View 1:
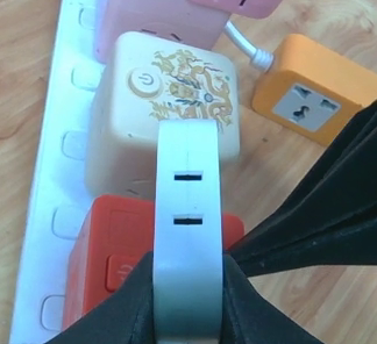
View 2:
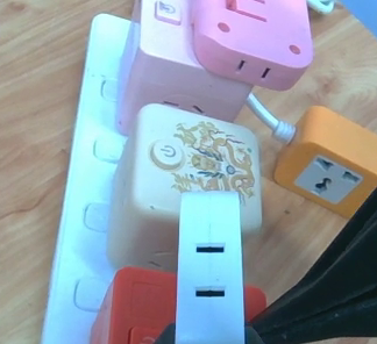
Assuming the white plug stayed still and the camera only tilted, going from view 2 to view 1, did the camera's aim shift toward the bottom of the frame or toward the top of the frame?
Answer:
toward the bottom of the frame
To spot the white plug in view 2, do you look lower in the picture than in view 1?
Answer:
yes
